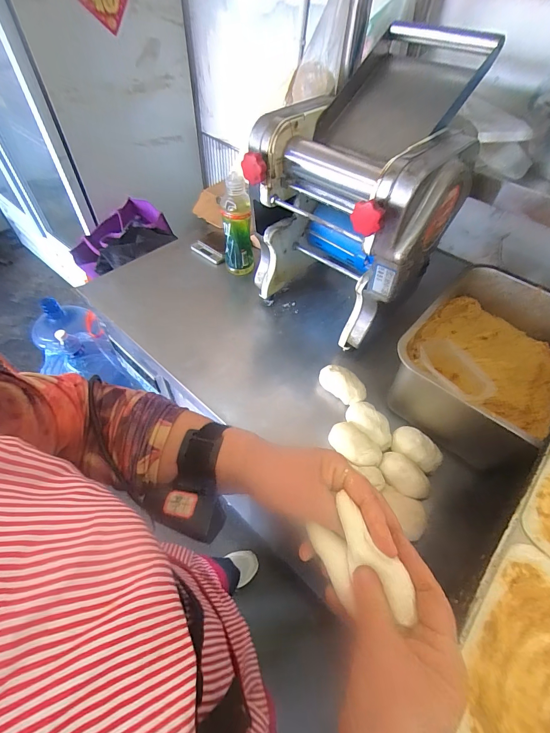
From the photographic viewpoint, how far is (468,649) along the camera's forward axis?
0.298 m

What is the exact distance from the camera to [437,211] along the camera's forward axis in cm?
49.3

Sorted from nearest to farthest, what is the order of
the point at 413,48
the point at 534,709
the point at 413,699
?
the point at 413,699 → the point at 534,709 → the point at 413,48

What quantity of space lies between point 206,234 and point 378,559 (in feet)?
3.074

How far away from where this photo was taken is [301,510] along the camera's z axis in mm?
272

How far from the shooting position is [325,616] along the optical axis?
1070 millimetres

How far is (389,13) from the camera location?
0.702 metres

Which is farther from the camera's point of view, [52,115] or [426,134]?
[52,115]

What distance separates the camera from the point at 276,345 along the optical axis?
2.382ft

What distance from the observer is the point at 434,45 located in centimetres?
58.4

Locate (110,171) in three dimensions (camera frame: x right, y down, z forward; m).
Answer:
(-0.656, -0.777, 1.336)

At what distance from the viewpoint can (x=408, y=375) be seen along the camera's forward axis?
568mm

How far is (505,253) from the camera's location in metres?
0.892

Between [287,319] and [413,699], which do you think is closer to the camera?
[413,699]

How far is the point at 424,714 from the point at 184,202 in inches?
63.18

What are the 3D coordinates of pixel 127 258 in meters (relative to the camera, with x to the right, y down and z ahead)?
(-0.407, -0.298, 0.922)

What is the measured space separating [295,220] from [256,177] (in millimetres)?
176

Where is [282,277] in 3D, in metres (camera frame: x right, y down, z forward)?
(0.016, -0.199, 0.752)

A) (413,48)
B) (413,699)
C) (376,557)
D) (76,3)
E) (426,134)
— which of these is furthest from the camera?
(76,3)

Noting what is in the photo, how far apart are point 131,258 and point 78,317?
511mm

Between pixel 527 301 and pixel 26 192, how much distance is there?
1941mm

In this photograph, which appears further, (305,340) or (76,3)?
(76,3)

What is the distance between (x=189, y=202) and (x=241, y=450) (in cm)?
141.0
